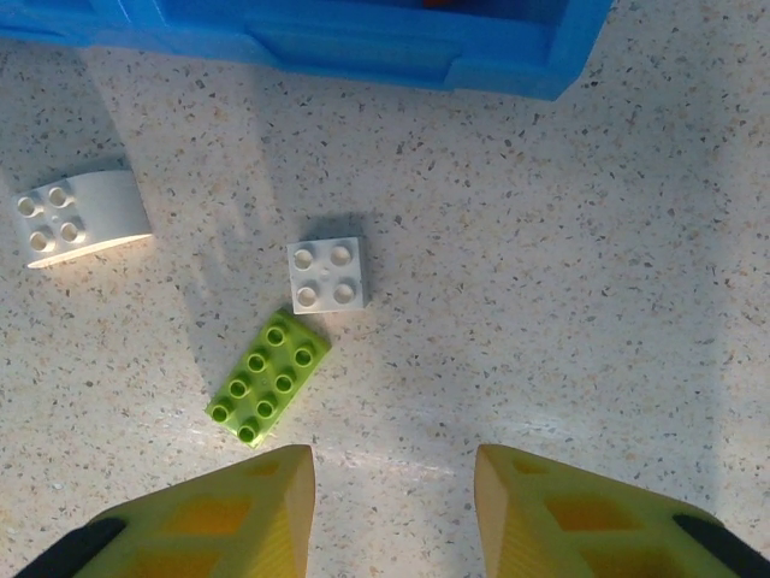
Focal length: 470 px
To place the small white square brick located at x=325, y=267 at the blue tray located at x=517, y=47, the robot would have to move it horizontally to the right in the image.
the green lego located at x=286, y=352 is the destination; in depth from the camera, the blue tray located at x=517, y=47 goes farther
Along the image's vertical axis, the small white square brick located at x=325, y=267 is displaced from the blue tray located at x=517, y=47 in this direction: down.
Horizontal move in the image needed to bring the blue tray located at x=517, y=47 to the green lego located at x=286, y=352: left.
